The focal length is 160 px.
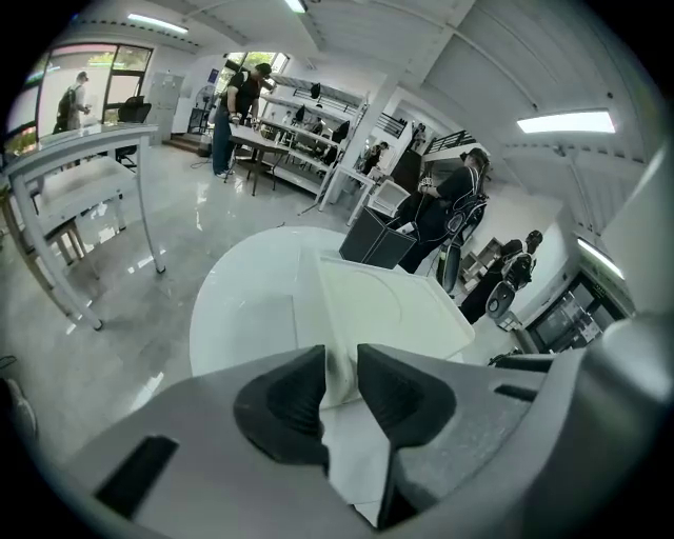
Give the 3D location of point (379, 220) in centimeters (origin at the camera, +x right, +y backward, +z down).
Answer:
(6.9, -26.1, -8.2)

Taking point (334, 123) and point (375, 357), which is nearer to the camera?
point (375, 357)

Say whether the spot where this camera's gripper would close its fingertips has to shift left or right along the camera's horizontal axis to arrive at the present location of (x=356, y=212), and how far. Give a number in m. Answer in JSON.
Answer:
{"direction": "right", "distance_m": 0.259}

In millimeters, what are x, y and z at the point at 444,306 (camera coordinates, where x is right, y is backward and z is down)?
(168, -222, 61)

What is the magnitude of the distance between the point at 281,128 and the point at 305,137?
1.551ft

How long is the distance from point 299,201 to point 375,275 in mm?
2469

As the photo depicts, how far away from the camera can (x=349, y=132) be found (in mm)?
2086

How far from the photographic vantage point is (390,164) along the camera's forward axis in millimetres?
3924

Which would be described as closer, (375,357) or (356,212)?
(375,357)

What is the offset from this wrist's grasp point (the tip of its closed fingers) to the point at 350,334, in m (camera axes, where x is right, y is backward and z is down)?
(0.001, -0.020, 0.003)

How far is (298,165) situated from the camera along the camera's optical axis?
10.053 ft

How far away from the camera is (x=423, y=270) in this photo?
2652 millimetres

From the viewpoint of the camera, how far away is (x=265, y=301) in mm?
191

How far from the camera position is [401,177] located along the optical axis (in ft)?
12.552

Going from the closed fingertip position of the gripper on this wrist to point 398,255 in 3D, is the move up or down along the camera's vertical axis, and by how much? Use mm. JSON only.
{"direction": "up", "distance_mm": 78}

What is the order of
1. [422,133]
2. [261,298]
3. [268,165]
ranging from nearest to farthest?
[261,298] → [268,165] → [422,133]

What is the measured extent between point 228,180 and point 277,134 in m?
1.276

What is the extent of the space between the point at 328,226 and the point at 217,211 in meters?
1.327

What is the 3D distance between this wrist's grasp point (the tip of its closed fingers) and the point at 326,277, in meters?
0.066

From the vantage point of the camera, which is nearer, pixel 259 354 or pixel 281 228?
pixel 259 354

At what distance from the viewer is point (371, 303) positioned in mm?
156

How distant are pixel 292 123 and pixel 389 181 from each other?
74.97 inches

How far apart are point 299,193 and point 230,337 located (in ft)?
9.401

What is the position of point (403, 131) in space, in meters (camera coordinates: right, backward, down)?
(1.870, -3.562, -3.981)

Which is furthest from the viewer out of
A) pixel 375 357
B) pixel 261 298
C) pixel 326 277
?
pixel 261 298

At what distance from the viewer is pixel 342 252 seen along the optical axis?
0.347 m

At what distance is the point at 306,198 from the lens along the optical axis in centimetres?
253.5
